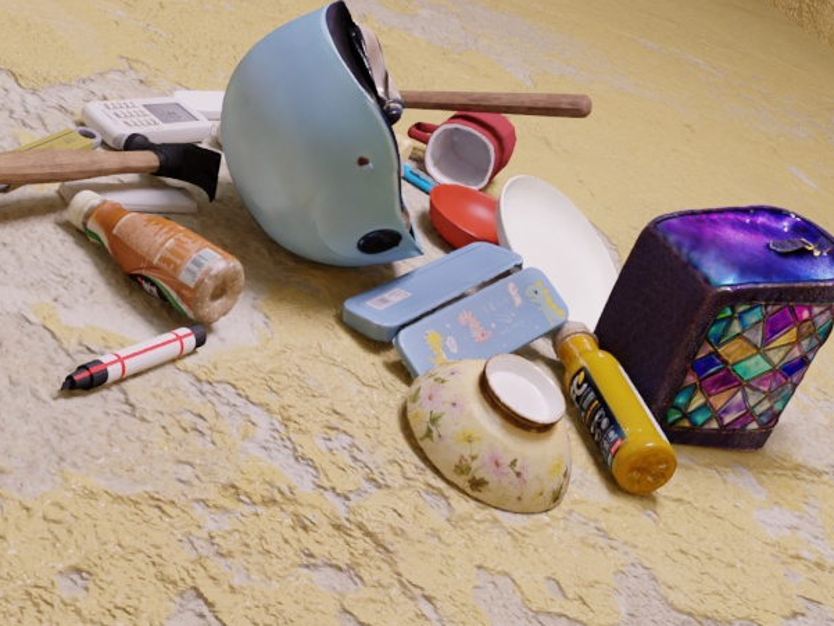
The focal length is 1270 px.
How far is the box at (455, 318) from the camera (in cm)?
114.0
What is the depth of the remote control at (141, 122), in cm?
127.4
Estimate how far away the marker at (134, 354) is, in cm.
92.1
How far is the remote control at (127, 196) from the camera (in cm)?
114.1
